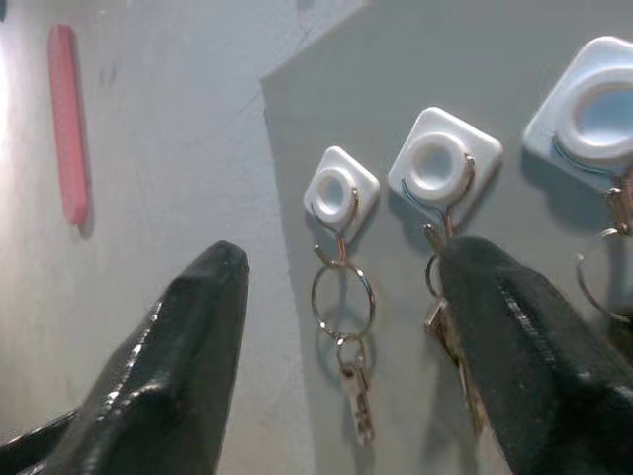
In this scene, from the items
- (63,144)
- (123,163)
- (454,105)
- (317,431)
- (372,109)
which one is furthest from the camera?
(63,144)

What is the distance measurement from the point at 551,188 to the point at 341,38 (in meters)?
0.134

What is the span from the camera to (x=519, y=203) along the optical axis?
0.488 ft

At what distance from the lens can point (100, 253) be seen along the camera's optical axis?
0.516m

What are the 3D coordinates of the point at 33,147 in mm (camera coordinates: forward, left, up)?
(740, 536, 161)

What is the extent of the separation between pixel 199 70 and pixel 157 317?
0.980 ft

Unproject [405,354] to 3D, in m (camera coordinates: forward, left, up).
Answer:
(0.188, -0.041, -0.057)

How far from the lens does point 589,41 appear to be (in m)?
0.130

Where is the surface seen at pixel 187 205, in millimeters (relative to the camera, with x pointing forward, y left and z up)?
(348, 115, 25)

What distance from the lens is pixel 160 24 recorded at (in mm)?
364

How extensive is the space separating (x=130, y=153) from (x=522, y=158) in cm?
40.1

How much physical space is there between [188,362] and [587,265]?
131 mm

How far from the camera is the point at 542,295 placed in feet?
0.226

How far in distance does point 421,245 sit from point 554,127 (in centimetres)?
6.9

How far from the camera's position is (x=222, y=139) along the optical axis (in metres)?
0.302

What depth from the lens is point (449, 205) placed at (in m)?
0.167

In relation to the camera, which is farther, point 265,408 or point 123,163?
point 123,163

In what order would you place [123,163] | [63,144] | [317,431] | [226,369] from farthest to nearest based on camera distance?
[63,144]
[123,163]
[317,431]
[226,369]

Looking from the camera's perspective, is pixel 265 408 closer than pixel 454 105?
No

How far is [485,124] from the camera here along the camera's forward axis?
6.17 inches

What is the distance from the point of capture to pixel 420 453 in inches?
7.19

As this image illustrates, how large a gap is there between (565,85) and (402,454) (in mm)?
171
